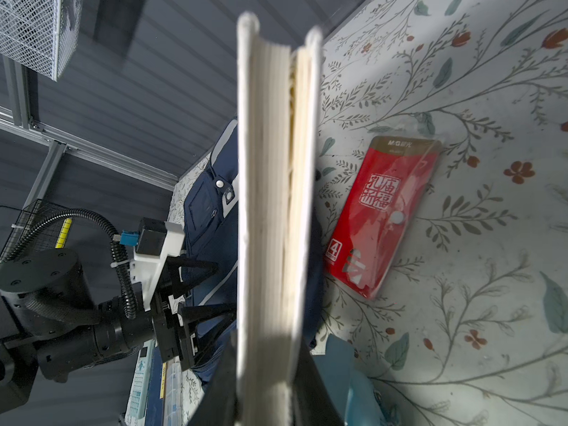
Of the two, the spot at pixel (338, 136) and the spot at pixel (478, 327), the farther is the spot at pixel (338, 136).
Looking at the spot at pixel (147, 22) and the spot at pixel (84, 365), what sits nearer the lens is the spot at pixel (84, 365).
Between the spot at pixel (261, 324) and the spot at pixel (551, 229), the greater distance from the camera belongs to the spot at pixel (551, 229).
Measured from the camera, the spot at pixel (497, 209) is two hundred one millimetres away.
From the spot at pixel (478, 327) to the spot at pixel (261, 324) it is two hundred five millimetres.
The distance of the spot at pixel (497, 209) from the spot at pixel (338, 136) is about two hundred millimetres.
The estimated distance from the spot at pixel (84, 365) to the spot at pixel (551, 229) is four hundred twenty-nine millimetres.
